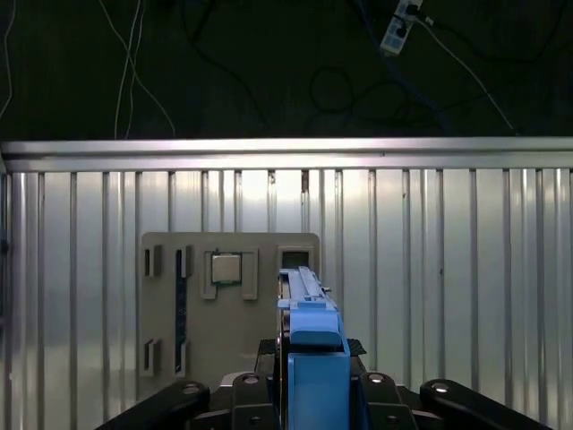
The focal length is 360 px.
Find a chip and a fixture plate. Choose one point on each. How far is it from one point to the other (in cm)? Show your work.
Chip: at (224, 266), depth: about 40.5 cm
Fixture plate: at (227, 305), depth: about 41.3 cm
Difference in the image plane: about 4.6 cm
Depth difference = 41.3 - 40.5 = 0.8 cm
Total distance = sqrt(difference in the image plane^2 + depth difference^2) = sqrt(4.6^2 + 0.8^2) = 4.7 cm
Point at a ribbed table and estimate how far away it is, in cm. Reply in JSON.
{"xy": [448, 268], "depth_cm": 42.1}
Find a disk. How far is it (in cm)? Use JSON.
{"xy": [313, 357], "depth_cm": 12.1}
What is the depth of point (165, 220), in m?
0.425
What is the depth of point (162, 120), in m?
1.278
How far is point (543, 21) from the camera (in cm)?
127.1
